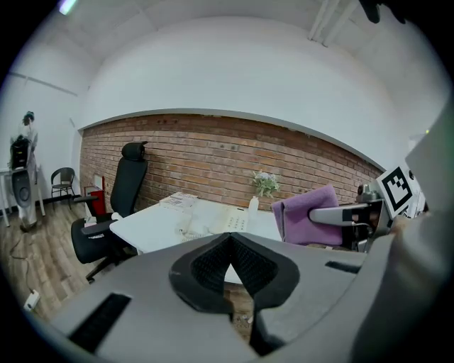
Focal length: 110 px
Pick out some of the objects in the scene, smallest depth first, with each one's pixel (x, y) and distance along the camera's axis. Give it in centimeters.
1. white calendar: [179, 200], 64.3 cm
2. white flower vase: [254, 203], 71.5 cm

